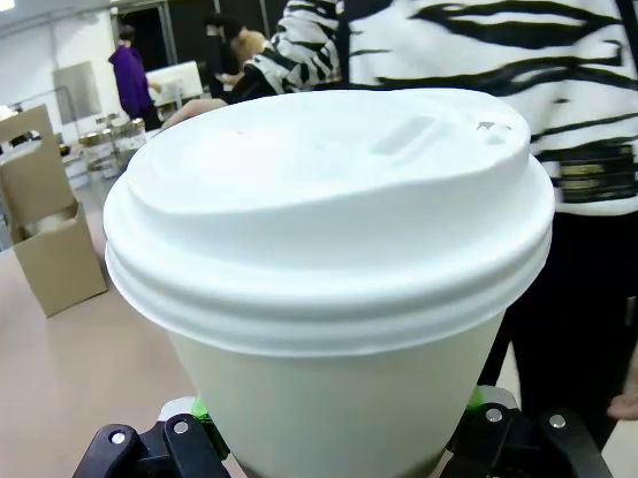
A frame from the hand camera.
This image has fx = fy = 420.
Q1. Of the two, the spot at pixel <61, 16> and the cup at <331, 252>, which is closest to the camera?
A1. The cup at <331, 252>

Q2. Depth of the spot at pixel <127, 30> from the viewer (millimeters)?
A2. 3702 millimeters

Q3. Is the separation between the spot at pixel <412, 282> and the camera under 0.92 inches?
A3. No

